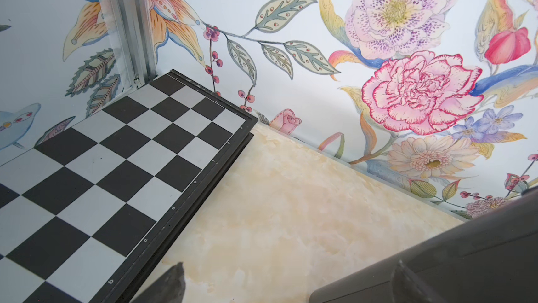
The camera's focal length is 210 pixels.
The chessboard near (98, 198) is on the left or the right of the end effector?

left

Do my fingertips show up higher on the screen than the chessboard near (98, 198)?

no

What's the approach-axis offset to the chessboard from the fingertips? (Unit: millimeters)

102

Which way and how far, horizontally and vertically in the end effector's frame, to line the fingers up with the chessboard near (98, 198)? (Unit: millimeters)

left by 183, down by 36

